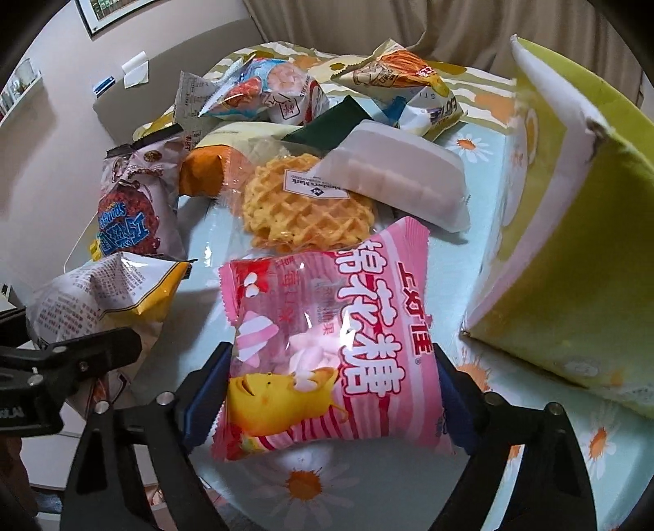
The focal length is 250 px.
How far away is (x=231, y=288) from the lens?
106 mm

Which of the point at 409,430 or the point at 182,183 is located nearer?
the point at 409,430

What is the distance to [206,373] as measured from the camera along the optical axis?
7.9cm

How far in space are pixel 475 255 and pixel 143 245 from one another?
0.773 feet

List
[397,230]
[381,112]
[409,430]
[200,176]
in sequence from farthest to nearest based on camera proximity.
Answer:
[381,112], [200,176], [397,230], [409,430]

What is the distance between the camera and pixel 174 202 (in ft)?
0.588

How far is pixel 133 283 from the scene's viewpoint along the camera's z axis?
111 mm

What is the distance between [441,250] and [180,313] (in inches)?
7.29

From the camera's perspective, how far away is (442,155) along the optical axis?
0.138 metres

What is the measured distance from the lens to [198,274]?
177mm

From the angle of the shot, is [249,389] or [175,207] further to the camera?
[175,207]

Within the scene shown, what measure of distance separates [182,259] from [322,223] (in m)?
0.124

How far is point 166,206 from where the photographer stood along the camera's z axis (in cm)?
16.8

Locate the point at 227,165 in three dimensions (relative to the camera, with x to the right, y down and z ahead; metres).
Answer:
(-0.069, -0.079, 0.153)

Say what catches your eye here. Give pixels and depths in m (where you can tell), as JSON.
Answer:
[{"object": "yellow-green carton", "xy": [572, 253]}, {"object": "pink marshmallow bag", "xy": [327, 343], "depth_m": 0.090}, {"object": "pale frosted pouch", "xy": [397, 180], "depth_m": 0.143}, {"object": "clear-wrapped waffle", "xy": [303, 208]}]

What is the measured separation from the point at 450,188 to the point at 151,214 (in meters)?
0.215

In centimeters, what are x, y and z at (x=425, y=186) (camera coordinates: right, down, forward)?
(6.1, -5.7, 13.9)

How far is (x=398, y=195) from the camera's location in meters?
0.148
